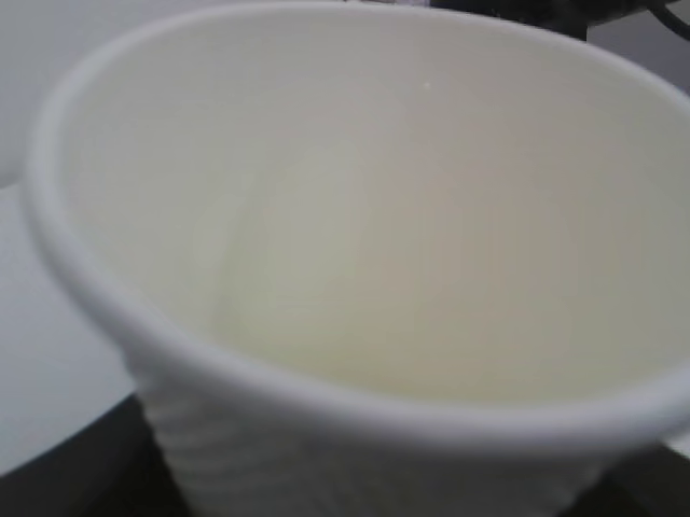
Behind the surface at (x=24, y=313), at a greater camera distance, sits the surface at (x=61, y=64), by 14.7 centimetres.
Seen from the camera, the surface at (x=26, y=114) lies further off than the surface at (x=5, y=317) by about 13.7 centimetres.
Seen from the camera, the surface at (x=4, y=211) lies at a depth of 41.5 centimetres.
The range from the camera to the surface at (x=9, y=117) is 44.5 centimetres.
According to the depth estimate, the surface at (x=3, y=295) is 33.8 centimetres from the camera.
